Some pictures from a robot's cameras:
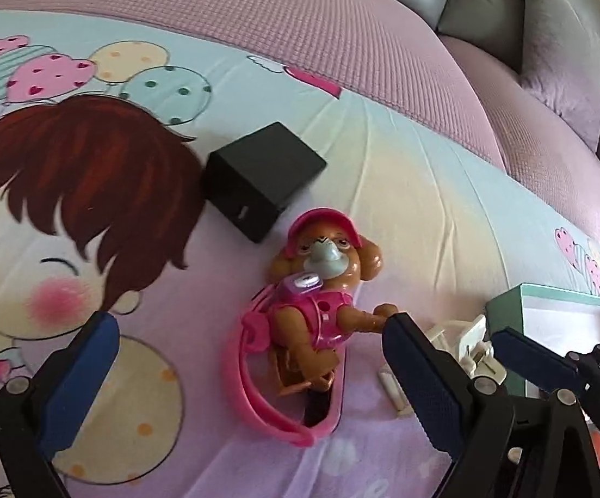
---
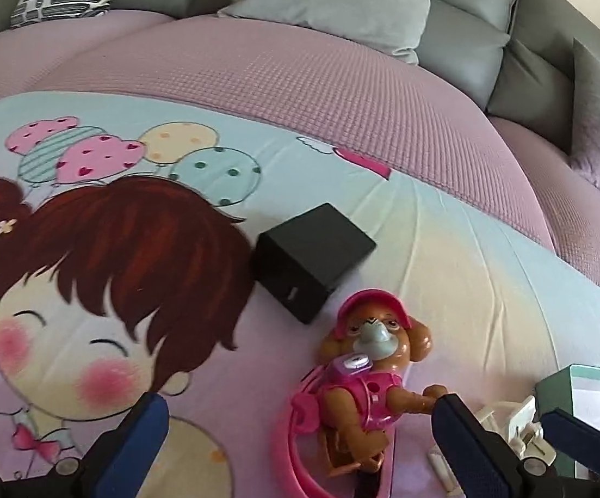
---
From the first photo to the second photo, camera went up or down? up
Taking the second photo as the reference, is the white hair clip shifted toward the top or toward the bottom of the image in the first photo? toward the top
